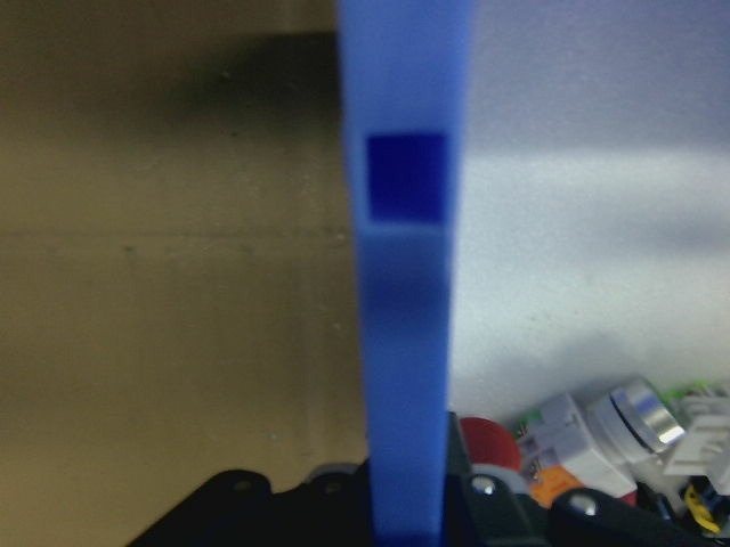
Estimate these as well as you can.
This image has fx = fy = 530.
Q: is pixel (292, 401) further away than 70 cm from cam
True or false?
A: False
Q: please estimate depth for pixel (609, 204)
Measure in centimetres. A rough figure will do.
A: About 26 cm
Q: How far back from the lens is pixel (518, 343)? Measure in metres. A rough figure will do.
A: About 0.30 m
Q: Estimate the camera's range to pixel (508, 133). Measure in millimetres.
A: About 243 mm
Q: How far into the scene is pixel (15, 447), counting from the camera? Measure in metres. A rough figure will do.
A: About 0.32 m
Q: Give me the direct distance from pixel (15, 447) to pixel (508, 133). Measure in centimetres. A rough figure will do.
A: About 34 cm
